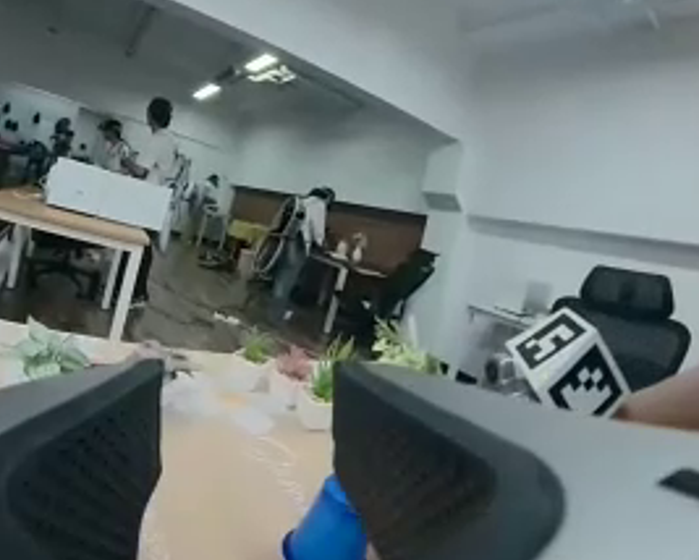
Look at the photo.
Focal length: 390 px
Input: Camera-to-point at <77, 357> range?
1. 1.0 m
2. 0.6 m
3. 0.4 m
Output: 3.
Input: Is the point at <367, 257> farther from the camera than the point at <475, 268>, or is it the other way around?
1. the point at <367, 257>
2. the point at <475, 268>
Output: 1.
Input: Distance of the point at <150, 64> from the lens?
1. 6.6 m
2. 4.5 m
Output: 2.
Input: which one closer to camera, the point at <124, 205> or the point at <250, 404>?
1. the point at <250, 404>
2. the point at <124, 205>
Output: 1.
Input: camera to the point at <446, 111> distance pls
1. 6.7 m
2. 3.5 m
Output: 2.
